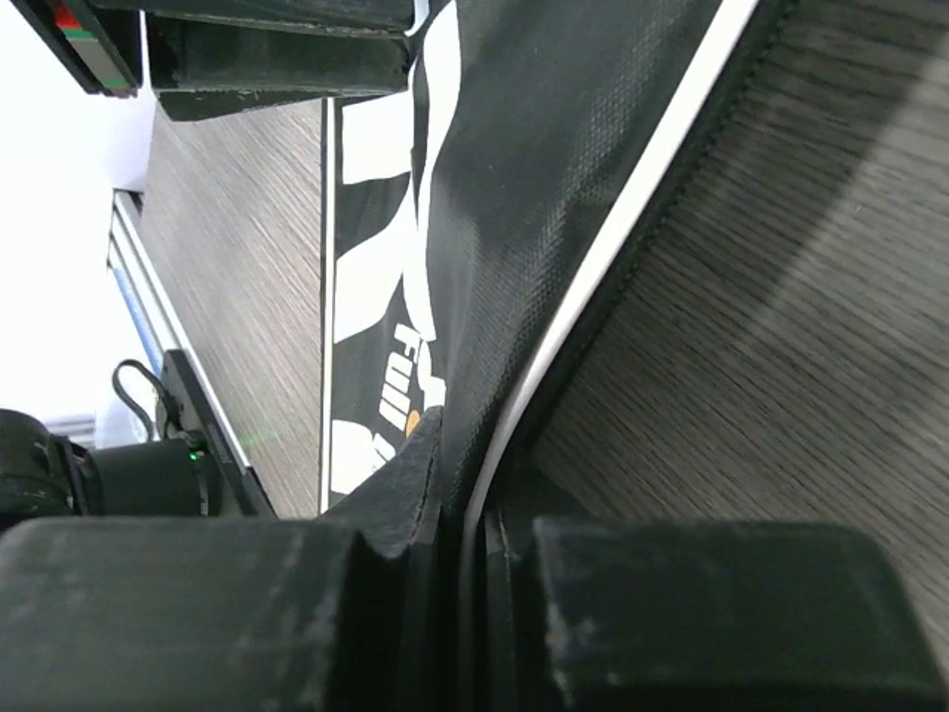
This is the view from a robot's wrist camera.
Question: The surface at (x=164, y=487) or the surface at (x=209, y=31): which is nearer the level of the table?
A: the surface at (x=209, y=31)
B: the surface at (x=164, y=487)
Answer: B

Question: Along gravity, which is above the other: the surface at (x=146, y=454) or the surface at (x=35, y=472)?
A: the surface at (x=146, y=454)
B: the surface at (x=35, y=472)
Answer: B

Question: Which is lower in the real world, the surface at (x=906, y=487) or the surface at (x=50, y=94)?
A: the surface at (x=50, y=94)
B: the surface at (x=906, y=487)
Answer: B

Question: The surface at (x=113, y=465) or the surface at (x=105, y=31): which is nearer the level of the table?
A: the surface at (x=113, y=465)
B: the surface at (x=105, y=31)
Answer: A

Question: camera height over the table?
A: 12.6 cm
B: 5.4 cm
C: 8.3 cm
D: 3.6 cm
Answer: A

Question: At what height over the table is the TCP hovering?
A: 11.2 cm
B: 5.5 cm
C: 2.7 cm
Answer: C

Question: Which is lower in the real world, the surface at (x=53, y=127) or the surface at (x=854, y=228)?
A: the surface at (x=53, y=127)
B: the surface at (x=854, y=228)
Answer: B

